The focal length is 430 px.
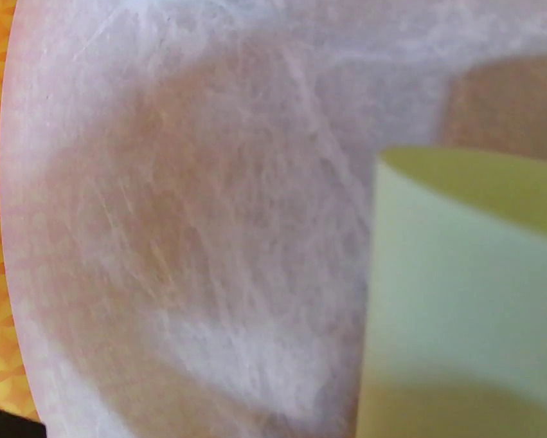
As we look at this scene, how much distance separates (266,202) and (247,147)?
0.01m

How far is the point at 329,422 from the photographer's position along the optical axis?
87 millimetres

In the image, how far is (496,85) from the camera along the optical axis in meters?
0.06

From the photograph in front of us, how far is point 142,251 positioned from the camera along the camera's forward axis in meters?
0.14

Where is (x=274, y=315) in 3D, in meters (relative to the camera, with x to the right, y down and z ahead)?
(0.000, 0.022, 0.096)

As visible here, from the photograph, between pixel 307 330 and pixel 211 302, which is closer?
pixel 307 330

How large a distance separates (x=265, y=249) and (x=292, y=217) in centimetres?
1.1

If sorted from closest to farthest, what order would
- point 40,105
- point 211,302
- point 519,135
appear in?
point 519,135
point 211,302
point 40,105

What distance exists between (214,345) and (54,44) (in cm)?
22.3

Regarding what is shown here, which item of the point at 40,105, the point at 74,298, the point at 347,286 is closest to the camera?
the point at 347,286

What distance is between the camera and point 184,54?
0.378ft

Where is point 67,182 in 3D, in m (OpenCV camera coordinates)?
(-0.109, -0.021, 0.204)

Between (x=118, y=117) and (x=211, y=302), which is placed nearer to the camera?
(x=211, y=302)

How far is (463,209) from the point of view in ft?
0.20

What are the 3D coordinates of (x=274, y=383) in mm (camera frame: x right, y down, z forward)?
(0, 39, 99)

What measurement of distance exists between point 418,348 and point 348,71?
0.05 metres

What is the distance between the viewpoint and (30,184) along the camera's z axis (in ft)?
0.92

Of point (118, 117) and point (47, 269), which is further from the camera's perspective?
point (47, 269)

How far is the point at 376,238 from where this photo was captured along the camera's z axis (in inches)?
2.91

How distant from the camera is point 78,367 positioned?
0.23 meters

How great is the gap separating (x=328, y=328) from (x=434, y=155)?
0.133 feet

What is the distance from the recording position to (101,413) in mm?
215

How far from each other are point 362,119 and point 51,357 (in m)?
0.32
